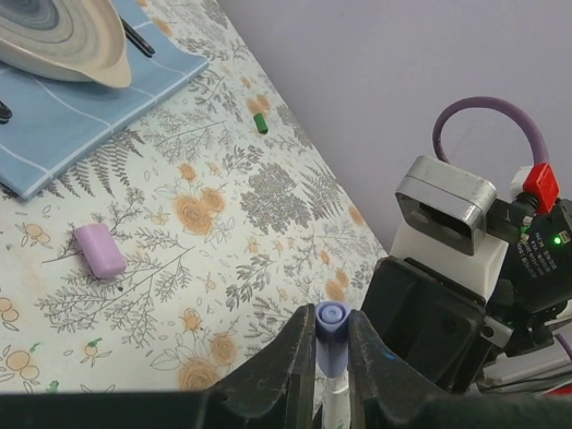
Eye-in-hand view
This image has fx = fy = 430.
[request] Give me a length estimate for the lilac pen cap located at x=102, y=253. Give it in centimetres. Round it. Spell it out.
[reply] Four centimetres.
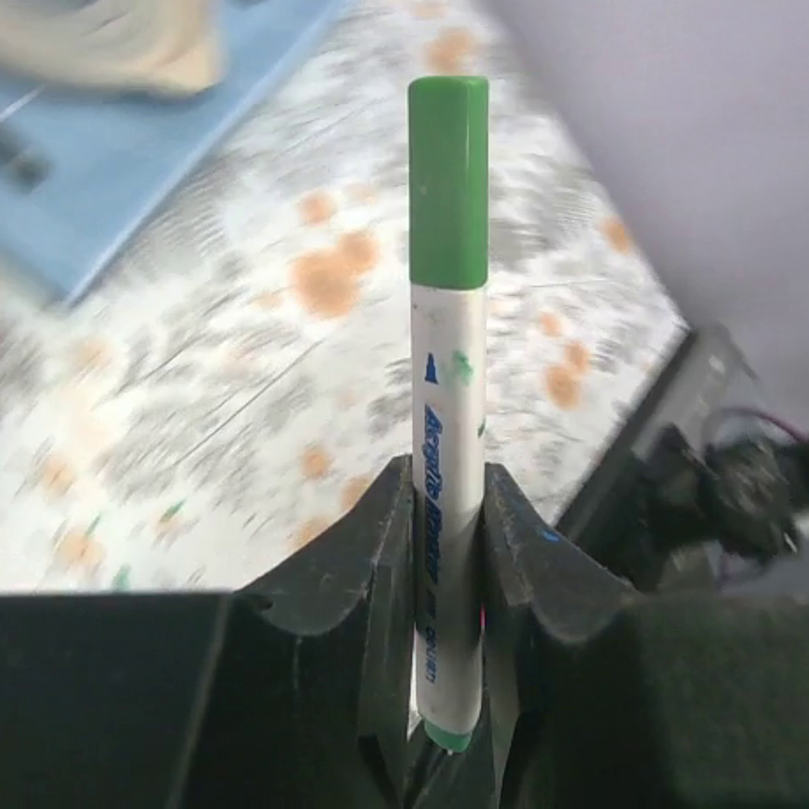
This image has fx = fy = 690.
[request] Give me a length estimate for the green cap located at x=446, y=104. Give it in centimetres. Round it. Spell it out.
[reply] Three centimetres.
